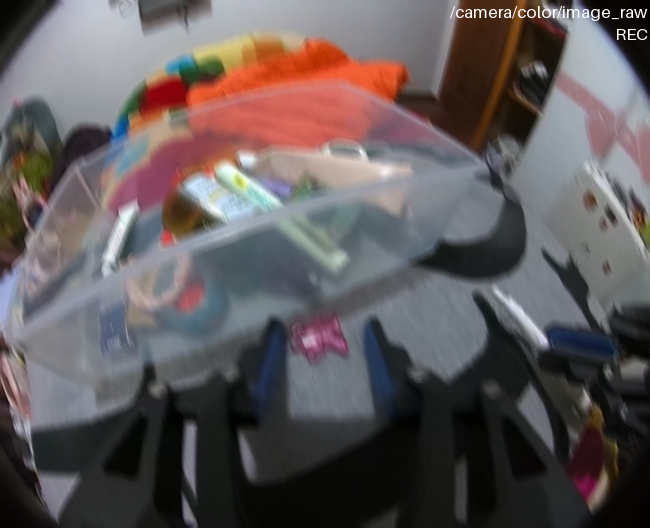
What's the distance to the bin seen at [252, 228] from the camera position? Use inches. About 2.8 in.
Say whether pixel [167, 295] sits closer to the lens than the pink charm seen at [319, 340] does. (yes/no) Yes.
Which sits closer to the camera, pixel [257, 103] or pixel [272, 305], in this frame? Pixel [272, 305].
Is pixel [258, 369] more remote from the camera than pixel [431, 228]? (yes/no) No.
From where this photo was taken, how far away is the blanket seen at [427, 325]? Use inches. About 5.0 in.
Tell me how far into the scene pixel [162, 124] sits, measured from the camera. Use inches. About 5.5 in.
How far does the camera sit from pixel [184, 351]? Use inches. About 4.4 in.
